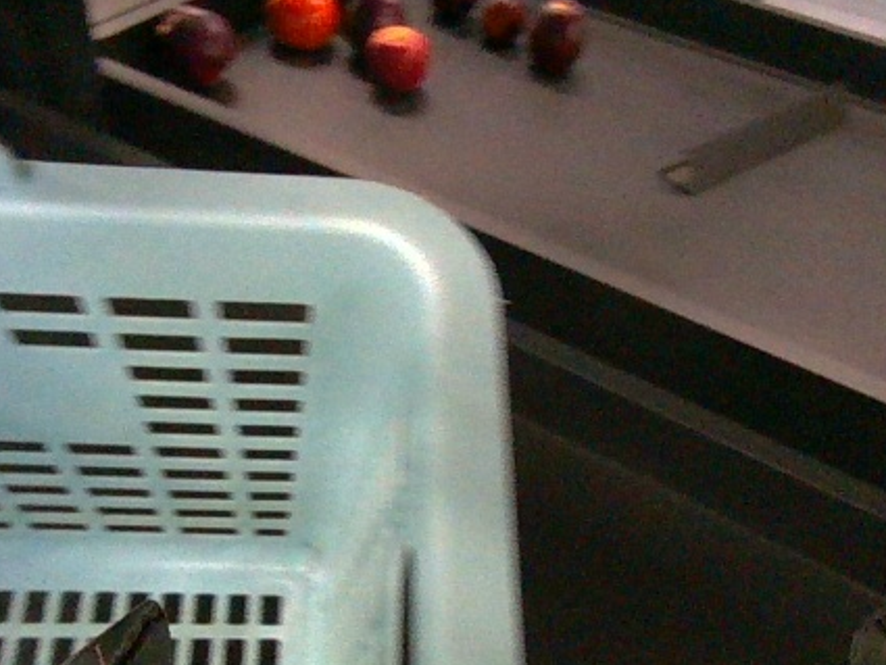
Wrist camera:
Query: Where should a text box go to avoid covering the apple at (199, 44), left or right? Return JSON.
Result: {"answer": "right"}
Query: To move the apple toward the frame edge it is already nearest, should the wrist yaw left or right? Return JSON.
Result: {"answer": "right"}
